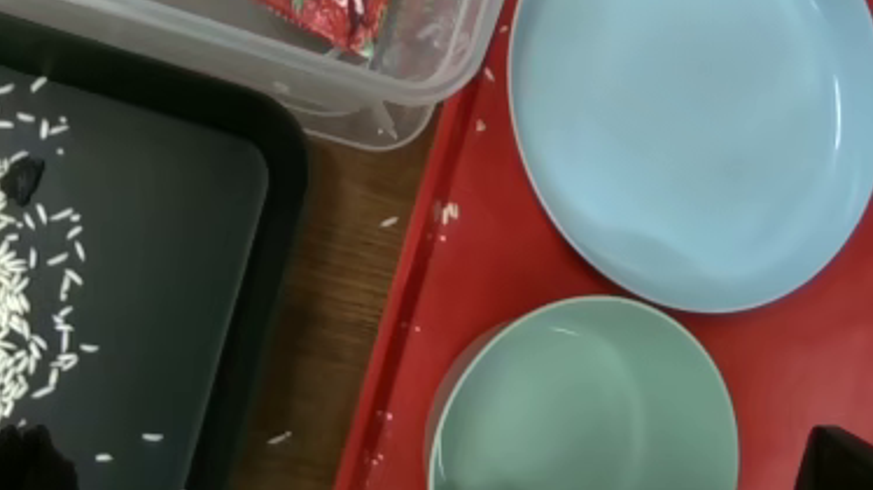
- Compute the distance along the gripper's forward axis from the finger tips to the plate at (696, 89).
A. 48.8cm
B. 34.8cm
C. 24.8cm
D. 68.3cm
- C. 24.8cm
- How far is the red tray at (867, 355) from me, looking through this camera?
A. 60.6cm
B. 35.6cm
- B. 35.6cm
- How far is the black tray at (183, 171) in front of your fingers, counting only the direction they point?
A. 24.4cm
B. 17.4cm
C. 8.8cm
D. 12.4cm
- B. 17.4cm
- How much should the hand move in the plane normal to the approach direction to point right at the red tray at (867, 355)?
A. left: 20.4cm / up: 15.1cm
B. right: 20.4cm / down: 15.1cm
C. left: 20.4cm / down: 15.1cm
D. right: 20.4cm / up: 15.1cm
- B. right: 20.4cm / down: 15.1cm
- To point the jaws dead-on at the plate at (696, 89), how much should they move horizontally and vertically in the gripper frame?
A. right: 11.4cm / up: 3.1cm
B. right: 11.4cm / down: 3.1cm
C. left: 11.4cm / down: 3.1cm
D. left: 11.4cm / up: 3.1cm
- B. right: 11.4cm / down: 3.1cm
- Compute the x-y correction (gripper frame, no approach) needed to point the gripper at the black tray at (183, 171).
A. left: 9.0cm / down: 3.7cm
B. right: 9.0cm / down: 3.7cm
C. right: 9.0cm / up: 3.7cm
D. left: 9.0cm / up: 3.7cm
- A. left: 9.0cm / down: 3.7cm
